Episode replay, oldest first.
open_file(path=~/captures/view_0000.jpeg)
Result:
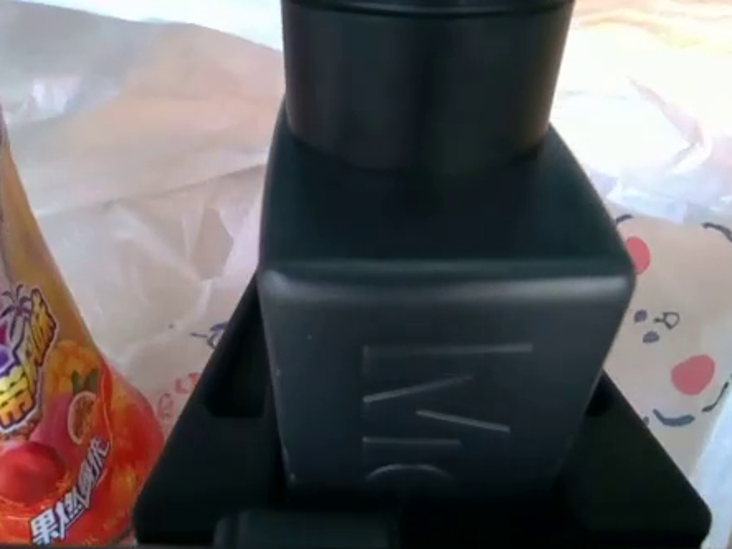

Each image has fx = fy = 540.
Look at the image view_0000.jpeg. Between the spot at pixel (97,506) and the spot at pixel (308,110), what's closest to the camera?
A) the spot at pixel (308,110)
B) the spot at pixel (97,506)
A) the spot at pixel (308,110)

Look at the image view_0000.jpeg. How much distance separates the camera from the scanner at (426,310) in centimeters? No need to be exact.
5 centimeters

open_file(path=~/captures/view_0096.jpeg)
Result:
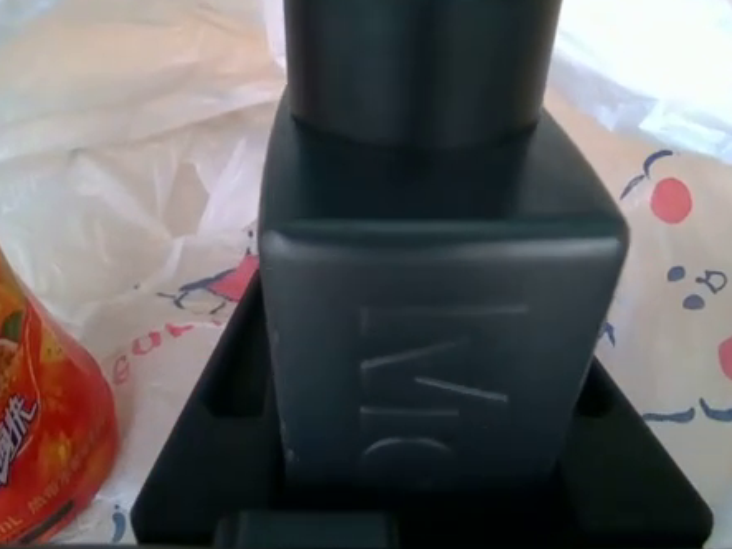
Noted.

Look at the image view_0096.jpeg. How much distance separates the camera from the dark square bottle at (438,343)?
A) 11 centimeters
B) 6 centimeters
B) 6 centimeters

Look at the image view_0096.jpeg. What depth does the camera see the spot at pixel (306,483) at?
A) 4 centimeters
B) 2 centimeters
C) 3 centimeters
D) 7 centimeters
D) 7 centimeters

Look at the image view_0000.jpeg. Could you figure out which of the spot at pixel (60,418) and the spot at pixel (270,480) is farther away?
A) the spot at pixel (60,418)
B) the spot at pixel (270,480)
A) the spot at pixel (60,418)

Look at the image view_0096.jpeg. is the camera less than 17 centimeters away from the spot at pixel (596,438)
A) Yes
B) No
A) Yes

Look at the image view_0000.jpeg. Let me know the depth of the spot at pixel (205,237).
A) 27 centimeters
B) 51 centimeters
A) 27 centimeters

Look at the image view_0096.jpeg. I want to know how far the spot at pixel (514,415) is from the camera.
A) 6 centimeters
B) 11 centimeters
A) 6 centimeters

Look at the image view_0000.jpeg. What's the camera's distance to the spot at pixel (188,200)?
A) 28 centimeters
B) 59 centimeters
A) 28 centimeters

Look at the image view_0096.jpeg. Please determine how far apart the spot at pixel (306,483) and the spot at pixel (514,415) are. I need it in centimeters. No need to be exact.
3 centimeters

